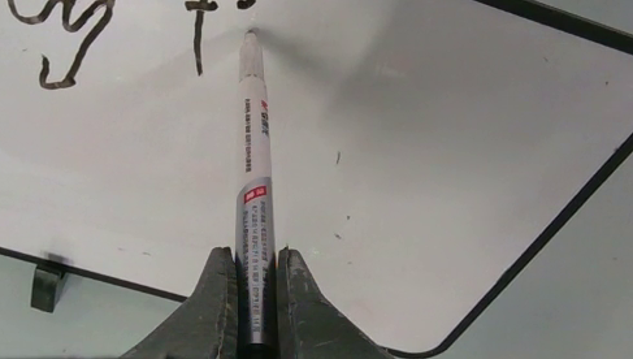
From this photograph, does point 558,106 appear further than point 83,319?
No

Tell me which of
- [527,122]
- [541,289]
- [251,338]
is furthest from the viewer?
[541,289]

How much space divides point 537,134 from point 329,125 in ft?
0.283

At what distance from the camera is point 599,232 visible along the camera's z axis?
39.8 cm

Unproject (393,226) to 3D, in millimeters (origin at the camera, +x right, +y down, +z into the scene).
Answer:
(36, 23, 276)

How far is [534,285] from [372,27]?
9.48 inches

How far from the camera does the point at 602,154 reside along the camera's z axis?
246 mm

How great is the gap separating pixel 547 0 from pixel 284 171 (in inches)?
10.84

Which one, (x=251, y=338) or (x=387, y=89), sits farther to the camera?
(x=387, y=89)

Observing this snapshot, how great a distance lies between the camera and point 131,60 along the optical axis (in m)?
0.224

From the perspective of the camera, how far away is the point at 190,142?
250mm

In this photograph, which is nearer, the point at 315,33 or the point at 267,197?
the point at 267,197

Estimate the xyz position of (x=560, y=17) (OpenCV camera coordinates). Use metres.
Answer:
(0.089, -0.059, 0.215)

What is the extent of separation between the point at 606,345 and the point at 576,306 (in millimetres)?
33

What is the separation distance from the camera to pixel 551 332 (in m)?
0.377

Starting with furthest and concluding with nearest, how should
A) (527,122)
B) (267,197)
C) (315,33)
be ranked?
1. (527,122)
2. (315,33)
3. (267,197)

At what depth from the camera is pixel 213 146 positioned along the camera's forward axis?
0.822 ft

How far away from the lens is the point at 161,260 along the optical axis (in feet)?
0.974

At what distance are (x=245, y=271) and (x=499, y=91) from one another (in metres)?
0.152

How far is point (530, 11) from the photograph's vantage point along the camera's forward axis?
0.213 m

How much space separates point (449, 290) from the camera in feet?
0.986

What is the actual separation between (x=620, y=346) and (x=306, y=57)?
0.308 m

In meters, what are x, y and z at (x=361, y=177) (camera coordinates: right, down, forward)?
(0.020, -0.001, 0.259)
